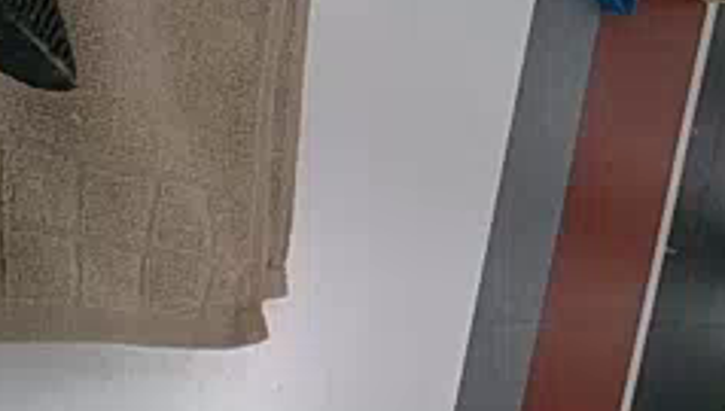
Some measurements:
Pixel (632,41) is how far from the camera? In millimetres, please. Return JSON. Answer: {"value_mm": 2405}
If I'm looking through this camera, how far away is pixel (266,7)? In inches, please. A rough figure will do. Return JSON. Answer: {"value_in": 11}
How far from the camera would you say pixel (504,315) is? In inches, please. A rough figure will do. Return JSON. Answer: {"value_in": 80}
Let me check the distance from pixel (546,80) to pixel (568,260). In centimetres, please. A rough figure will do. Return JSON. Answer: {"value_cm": 64}
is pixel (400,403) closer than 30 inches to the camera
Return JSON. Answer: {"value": true}
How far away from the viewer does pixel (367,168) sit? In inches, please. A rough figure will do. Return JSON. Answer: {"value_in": 15}
